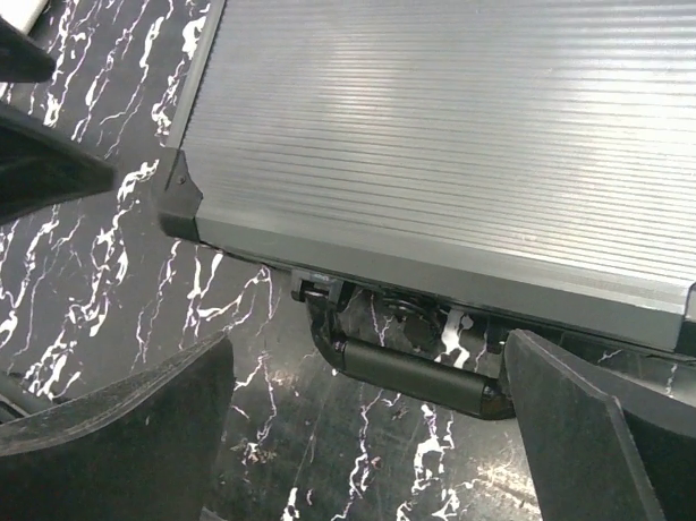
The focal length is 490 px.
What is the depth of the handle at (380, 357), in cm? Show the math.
Physical size ≈ 13.0 cm
Opposite edges: (310, 324), (508, 418)
Apparent size = √((508 - 310)² + (418 - 324)²) = 219 px
Distance = focal length · physical size / apparent size = 490 · 13.0 / 219 = 29.1 cm
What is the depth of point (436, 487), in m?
0.291
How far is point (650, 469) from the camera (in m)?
0.073
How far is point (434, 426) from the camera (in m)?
0.298
